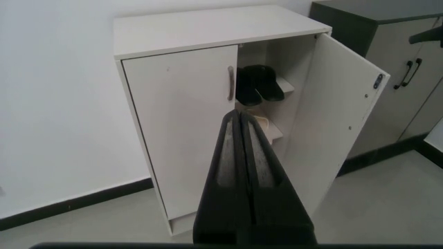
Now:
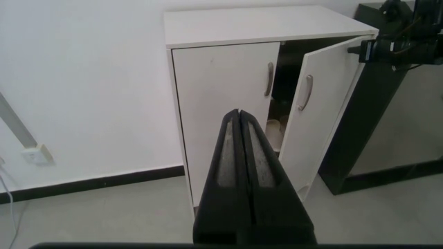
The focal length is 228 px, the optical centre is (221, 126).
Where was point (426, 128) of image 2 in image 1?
[383, 116]
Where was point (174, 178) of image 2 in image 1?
[145, 191]
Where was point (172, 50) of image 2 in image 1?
[122, 60]
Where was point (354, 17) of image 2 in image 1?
[308, 15]
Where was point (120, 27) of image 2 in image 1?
[64, 36]
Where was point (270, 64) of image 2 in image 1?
[230, 68]
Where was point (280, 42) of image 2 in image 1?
[238, 45]
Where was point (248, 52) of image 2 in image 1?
[206, 57]
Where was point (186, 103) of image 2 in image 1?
[145, 115]
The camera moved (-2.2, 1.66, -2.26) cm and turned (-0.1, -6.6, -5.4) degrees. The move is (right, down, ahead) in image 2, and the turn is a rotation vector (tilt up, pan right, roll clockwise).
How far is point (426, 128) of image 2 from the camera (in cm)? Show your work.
Same point in image 1: (383, 116)
Lens distortion: small
With the camera's turn undone = (383, 116) rotated by (0.1, 6.6, 5.4) degrees = (427, 133)
Shift in y = 133 - 128 = 5 px, too small to triangulate
Depth by eye ~ 85.5 cm
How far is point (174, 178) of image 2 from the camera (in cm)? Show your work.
Same point in image 1: (145, 191)
Lens distortion: small
With the camera's turn undone = (145, 191) rotated by (0.1, 6.6, 5.4) degrees = (168, 183)
Shift in x = 168 - 174 = -6 px, too small to triangulate
Depth by eye ~ 109.3 cm
